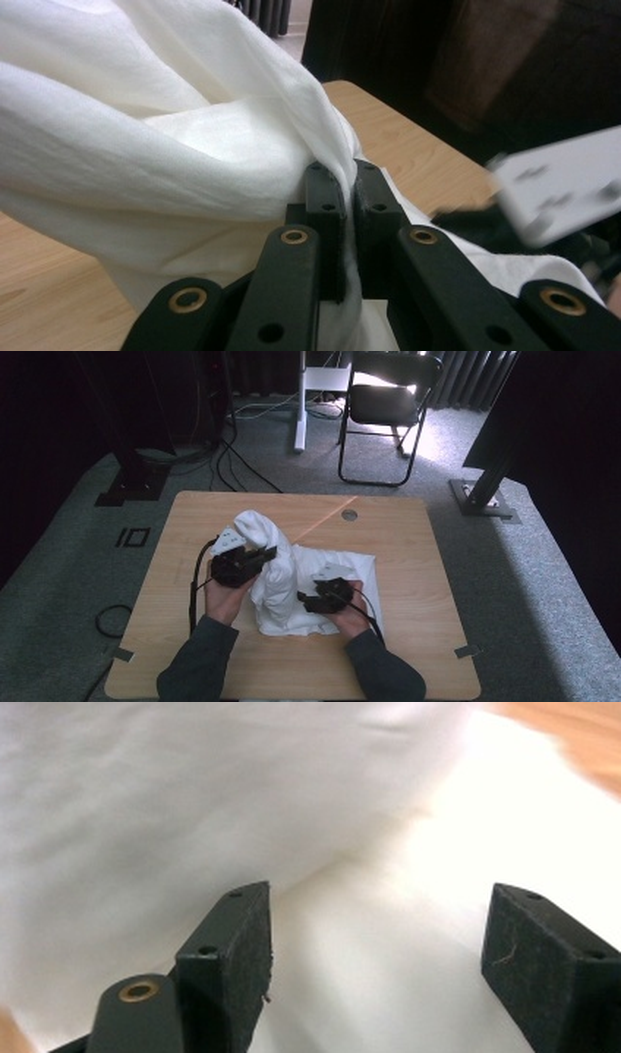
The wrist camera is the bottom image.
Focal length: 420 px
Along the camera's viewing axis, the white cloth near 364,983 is 14 centimetres out.
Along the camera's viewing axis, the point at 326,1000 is 15 centimetres out.
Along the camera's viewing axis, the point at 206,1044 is 7 centimetres out.
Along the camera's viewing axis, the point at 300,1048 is 14 centimetres out.
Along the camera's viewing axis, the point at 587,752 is 24 centimetres out.
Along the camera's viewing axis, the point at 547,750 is 24 centimetres out.
